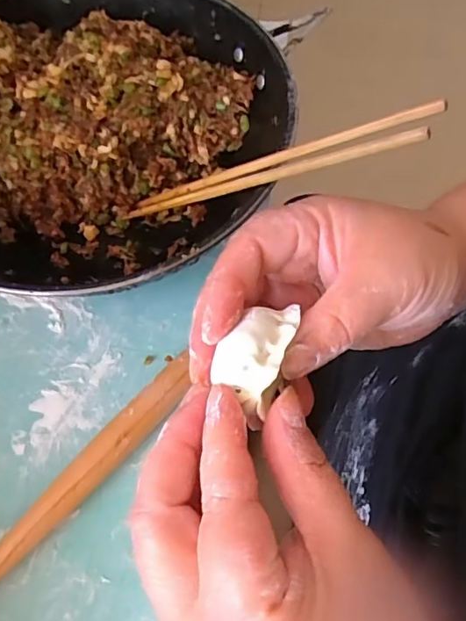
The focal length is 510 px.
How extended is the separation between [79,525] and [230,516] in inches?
10.13

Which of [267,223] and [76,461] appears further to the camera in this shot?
[76,461]

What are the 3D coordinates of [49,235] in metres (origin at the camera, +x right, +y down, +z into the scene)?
(-0.156, -0.059, 0.463)

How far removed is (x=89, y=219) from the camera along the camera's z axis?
18.41 inches

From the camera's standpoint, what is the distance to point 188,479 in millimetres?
156

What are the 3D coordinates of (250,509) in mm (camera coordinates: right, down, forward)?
(5, 57, 139)

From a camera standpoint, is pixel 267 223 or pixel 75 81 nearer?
pixel 267 223

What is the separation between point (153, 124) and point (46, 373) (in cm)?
22.0

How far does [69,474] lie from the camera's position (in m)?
0.345

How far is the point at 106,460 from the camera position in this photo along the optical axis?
35.1 cm

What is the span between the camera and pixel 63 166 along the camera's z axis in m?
0.434

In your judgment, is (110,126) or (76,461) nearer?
(76,461)

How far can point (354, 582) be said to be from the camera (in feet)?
0.453

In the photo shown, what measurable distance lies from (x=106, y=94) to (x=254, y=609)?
1.346ft

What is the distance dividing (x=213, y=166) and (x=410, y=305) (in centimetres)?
32.5

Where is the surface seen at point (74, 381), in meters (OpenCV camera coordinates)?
(-0.123, 0.060, 0.405)

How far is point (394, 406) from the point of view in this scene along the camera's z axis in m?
0.309

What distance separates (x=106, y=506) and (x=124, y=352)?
0.391ft

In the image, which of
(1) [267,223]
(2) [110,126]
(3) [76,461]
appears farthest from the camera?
(2) [110,126]

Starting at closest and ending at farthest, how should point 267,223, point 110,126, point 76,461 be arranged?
point 267,223
point 76,461
point 110,126

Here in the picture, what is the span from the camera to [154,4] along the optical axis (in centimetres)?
49.4

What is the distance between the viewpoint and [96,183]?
44.2 centimetres

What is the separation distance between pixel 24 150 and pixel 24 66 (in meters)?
0.092
